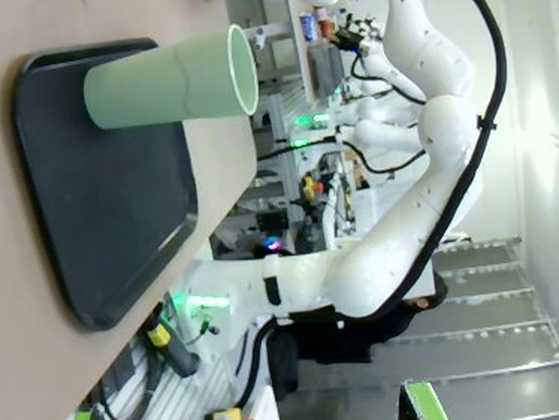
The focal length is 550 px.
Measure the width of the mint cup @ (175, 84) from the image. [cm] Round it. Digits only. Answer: 7
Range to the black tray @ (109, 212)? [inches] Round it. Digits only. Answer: 22
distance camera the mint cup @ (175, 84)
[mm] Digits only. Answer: 486
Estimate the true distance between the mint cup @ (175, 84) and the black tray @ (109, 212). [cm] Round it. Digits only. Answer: 15
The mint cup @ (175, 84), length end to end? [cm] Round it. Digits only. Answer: 17
